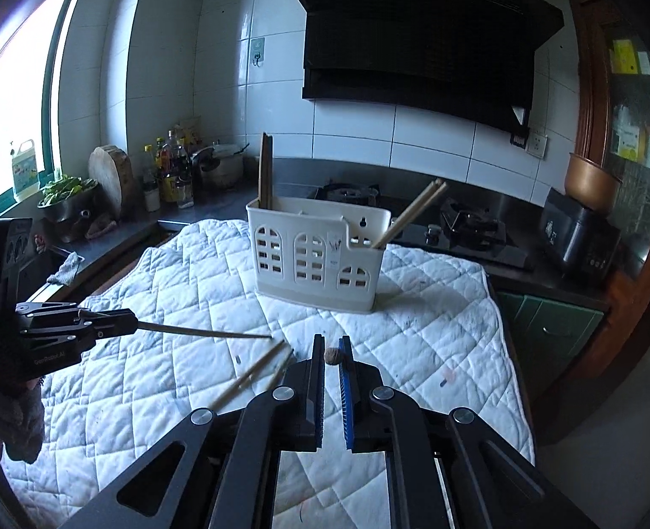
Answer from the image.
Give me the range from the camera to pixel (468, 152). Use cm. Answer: 87.5 centimeters.
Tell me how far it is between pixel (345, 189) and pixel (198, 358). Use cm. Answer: 75.0 centimeters.
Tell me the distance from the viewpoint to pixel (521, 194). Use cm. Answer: 87.1 centimeters.
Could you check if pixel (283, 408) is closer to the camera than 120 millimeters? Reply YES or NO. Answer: YES.
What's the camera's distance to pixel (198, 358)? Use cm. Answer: 28.9 centimeters.
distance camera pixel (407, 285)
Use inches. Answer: 17.8 inches.
